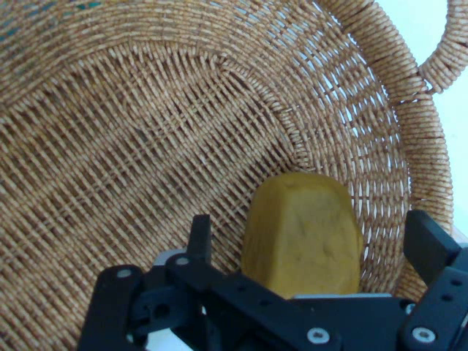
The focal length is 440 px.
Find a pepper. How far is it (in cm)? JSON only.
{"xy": [303, 237], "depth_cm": 21.4}
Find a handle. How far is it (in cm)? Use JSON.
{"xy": [438, 58], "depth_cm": 21.6}
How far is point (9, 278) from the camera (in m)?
0.227
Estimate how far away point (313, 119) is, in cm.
27.8
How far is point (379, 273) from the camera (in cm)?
23.9
